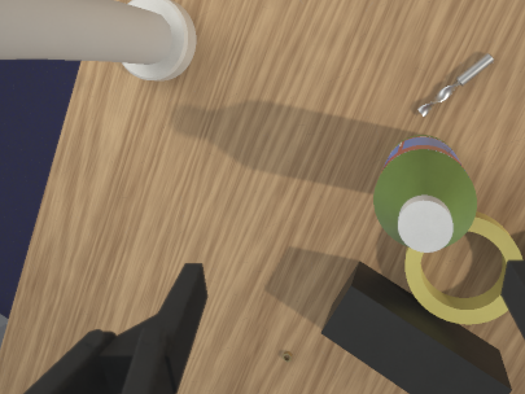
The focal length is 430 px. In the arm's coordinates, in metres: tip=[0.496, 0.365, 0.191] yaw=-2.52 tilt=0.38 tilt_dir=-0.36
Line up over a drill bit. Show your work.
Drill bit: pixel (459, 82)
Going straight down, the gripper lands at: (385, 184)
Offset right in the picture ~ 0.058 m
Offset up in the picture ~ 0.069 m
Picture right, in the arm's axes = (cos(yaw), sin(yaw)) = (cos(-2.52), sin(-2.52)) = (-0.813, -0.582)
Picture up, in the arm's axes = (-sin(yaw), cos(yaw)) = (0.582, -0.813)
Move = offset right * picture right + offset up * picture up = 0.058 * (-0.813, -0.582) + 0.069 * (0.582, -0.813) = (-0.007, -0.090) m
Target = tip + move = (0.496, 0.365) + (-0.007, -0.090) = (0.489, 0.275) m
Length of the move = sqrt((-0.007)**2 + (-0.090)**2) = 0.090 m
Lined up already (within 0.02 m)? 0.090 >= 0.02, so no
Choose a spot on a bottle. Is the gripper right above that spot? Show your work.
Bottle: pixel (431, 180)
Going straight down, the gripper lands at: (385, 184)
Offset right in the picture ~ 0.029 m
Offset up in the picture ~ 0.006 m
Picture right, in the arm's axes = (cos(yaw), sin(yaw)) = (cos(-2.52), sin(-2.52)) = (-0.813, -0.582)
Picture up, in the arm's axes = (-sin(yaw), cos(yaw)) = (0.582, -0.813)
Move = offset right * picture right + offset up * picture up = 0.029 * (-0.813, -0.582) + 0.006 * (0.582, -0.813) = (-0.020, -0.022) m
Target = tip + move = (0.496, 0.365) + (-0.020, -0.022) = (0.476, 0.343) m
Length of the move = sqrt((-0.020)**2 + (-0.022)**2) = 0.030 m
Lined up (within 0.02 m)? 0.030 >= 0.02, so no
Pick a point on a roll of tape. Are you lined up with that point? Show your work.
Roll of tape: pixel (464, 306)
Going straight down, the gripper lands at: (385, 184)
Offset right in the picture ~ 0.065 m
Offset up in the picture ~ -0.141 m
Picture right, in the arm's axes = (cos(yaw), sin(yaw)) = (cos(-2.52), sin(-2.52)) = (-0.813, -0.582)
Picture up, in the arm's axes = (-sin(yaw), cos(yaw)) = (0.582, -0.813)
Move = offset right * picture right + offset up * picture up = 0.065 * (-0.813, -0.582) + (-0.141) * (0.582, -0.813) = (-0.135, 0.077) m
Target = tip + move = (0.496, 0.365) + (-0.135, 0.077) = (0.361, 0.442) m
Length of the move = sqrt((-0.135)**2 + 0.077**2) = 0.155 m
Lined up (within 0.02 m)? 0.155 >= 0.02, so no
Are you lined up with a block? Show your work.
Block: pixel (418, 349)
Going straight down, the gripper lands at: (385, 184)
Offset right in the picture ~ 0.022 m
Offset up in the picture ~ -0.163 m
Picture right, in the arm's axes = (cos(yaw), sin(yaw)) = (cos(-2.52), sin(-2.52)) = (-0.813, -0.582)
Picture up, in the arm's axes = (-sin(yaw), cos(yaw)) = (0.582, -0.813)
Move = offset right * picture right + offset up * picture up = 0.022 * (-0.813, -0.582) + (-0.163) * (0.582, -0.813) = (-0.113, 0.120) m
Target = tip + move = (0.496, 0.365) + (-0.113, 0.120) = (0.383, 0.485) m
Length of the move = sqrt((-0.113)**2 + 0.120**2) = 0.165 m
Lined up (within 0.02 m)? 0.165 >= 0.02, so no
